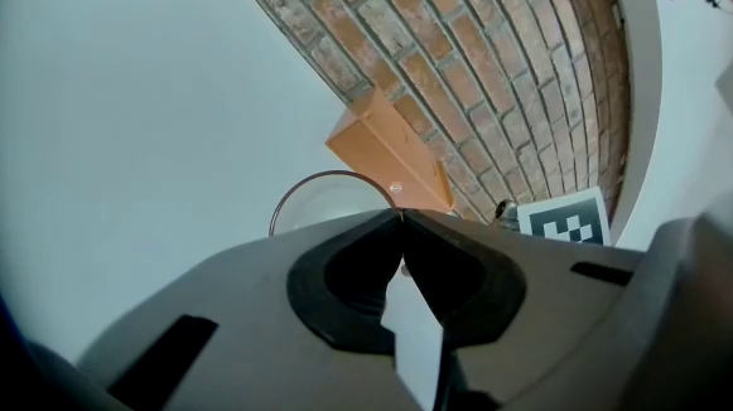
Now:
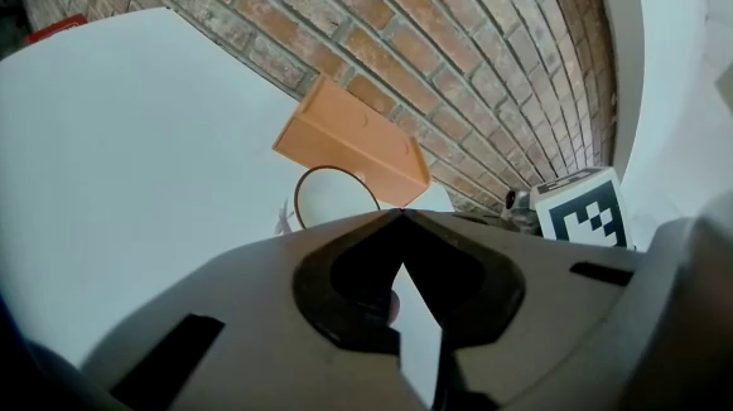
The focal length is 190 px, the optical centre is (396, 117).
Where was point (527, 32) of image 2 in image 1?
[559, 86]
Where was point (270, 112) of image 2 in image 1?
[323, 110]
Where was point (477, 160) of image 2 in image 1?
[489, 195]
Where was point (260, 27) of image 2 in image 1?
[329, 29]
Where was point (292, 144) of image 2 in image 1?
[344, 143]
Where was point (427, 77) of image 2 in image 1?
[465, 110]
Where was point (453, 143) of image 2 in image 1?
[472, 174]
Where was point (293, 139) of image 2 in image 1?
[347, 139]
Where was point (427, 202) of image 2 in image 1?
hidden
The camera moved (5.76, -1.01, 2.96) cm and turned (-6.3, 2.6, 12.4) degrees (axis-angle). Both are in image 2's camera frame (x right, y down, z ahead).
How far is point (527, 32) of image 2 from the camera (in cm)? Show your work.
Match in image 1: (559, 86)
Lens distortion: too large to triangulate
Estimated depth ≈ 33.2 cm
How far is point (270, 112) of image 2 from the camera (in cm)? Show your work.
Match in image 1: (323, 110)
Lens distortion: too large to triangulate
Estimated depth ≈ 25.8 cm
